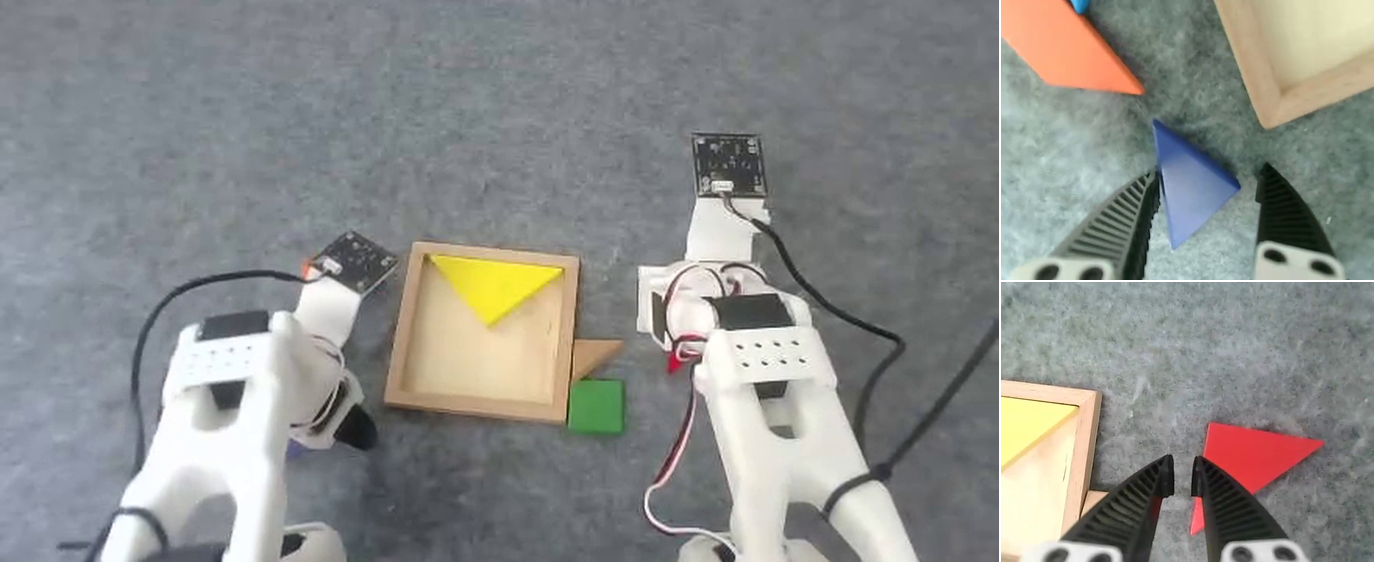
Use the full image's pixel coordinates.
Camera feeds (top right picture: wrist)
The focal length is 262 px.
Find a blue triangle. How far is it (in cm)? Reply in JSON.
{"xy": [1193, 189], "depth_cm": 11.8}
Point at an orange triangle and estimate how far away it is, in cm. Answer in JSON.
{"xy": [1071, 50], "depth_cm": 9.5}
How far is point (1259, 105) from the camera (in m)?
0.103
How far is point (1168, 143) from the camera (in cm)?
10.9
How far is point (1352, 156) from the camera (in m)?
0.119
